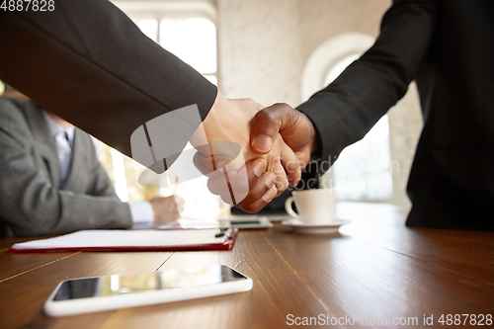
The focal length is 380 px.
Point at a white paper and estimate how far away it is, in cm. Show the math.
Position in the image: (126, 239)
Edge pixels: (12, 247), (225, 237)
Size in the image = √((225 − 12)² + (247 − 237)²) = 213 px
Physical size ≈ 31.9 cm
Distance = focal length × physical size ÷ size in the image = 380 × 31.9 ÷ 213 = 56.9 cm
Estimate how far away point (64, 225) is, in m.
0.809
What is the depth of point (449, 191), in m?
0.747
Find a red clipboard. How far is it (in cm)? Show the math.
Position in the image: (129, 246)
Edge pixels: (7, 250), (236, 236)
Size in the image = √((236 − 7)² + (250 − 236)²) = 229 px
Physical size ≈ 32.2 cm
Distance = focal length × physical size ÷ size in the image = 380 × 32.2 ÷ 229 = 53.4 cm
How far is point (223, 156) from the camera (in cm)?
60.8
